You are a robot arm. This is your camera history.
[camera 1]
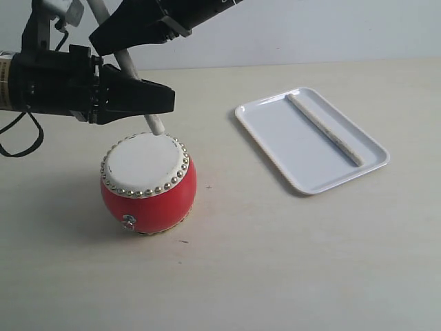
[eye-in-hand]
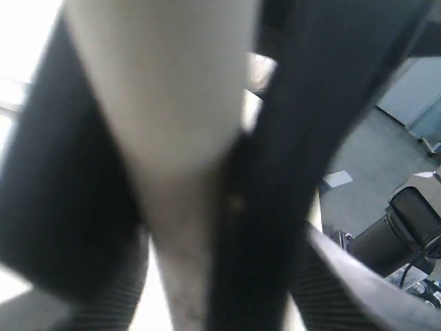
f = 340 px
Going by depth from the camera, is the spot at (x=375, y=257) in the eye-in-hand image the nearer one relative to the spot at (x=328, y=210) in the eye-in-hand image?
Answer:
yes
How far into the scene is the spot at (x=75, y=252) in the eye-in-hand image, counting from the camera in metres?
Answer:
Roughly 0.09 metres.
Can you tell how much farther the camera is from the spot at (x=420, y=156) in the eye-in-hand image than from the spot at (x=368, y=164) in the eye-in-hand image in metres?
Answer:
1.00 metres farther.
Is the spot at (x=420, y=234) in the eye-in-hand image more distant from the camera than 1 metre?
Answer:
no
